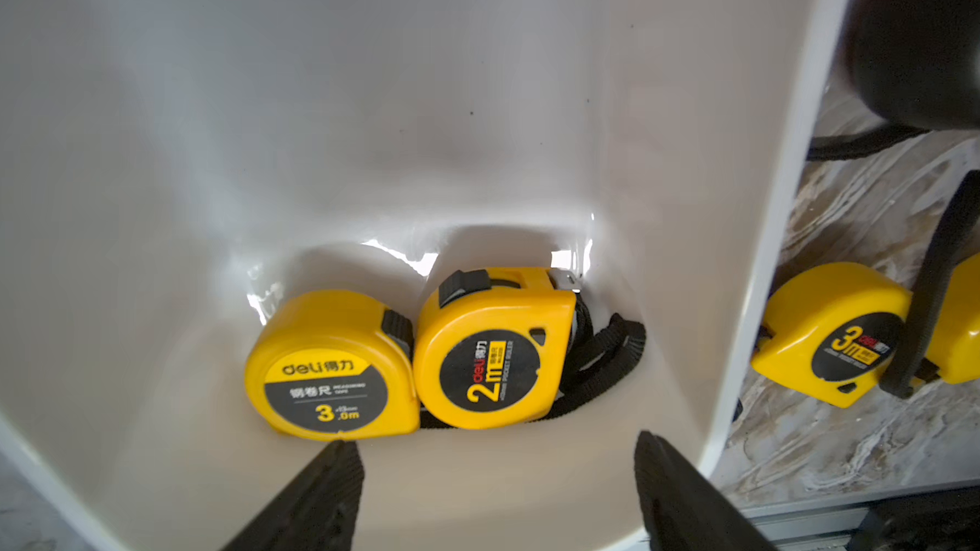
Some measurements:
**Question:** The storage box located at 378,77 — depth?
Options: 2.5cm | 23.6cm | 11.2cm | 5.3cm
**Answer:** 11.2cm

**Question:** Gripper pointing at the storage box located at 378,77 with under 4.3cm of offset from its axis?
Options: Yes | No
**Answer:** No

